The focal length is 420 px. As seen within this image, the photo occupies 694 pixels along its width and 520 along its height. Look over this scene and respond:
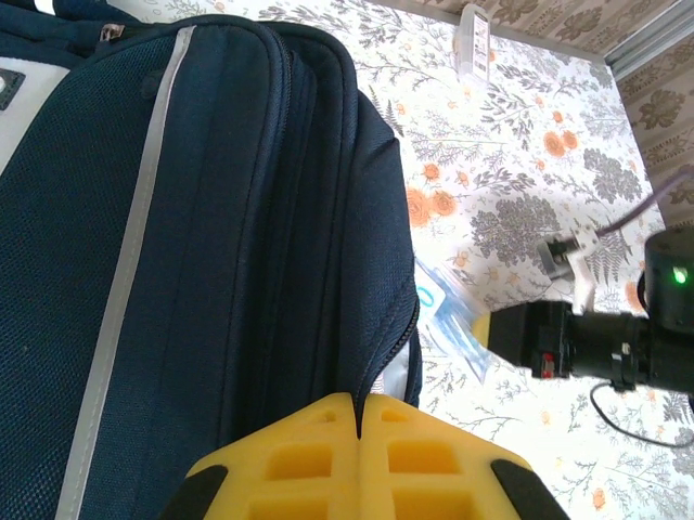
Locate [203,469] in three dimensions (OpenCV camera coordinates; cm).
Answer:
(-2.3, 3.2, 6.4)

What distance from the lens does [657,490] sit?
494 millimetres

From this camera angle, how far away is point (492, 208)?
1.657 ft

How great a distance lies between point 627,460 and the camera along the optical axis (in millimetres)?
487

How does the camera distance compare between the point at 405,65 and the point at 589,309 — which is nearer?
the point at 589,309

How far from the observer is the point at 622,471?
1.572 feet

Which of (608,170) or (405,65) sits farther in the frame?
(608,170)

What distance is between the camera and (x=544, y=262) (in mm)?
389

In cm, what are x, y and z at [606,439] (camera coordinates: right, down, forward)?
(29.5, 20.6, 48.2)

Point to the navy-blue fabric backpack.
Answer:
(218,217)

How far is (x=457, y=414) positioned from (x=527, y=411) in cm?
9.3

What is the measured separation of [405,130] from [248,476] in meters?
0.459

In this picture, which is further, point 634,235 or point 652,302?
point 634,235

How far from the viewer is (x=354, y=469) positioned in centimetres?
6.3

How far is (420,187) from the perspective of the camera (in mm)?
464

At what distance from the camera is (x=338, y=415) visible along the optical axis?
0.263 ft

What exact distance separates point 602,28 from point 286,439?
2.833ft

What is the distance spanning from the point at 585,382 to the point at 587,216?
0.231 meters
